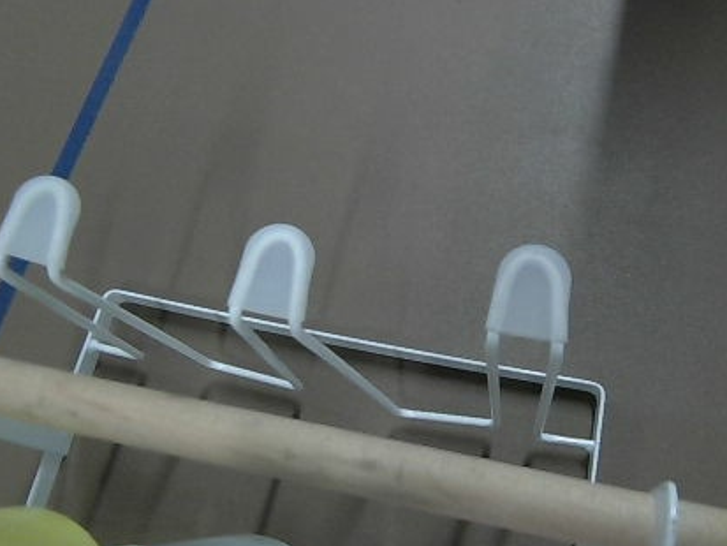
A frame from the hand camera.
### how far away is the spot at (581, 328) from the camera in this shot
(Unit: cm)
36.0 centimetres.

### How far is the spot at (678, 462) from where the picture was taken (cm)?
33.5 centimetres.

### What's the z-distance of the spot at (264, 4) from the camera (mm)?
442 millimetres.

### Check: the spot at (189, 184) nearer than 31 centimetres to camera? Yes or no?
No.

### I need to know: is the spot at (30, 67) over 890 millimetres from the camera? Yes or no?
No.

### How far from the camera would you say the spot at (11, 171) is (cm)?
42.5 centimetres.

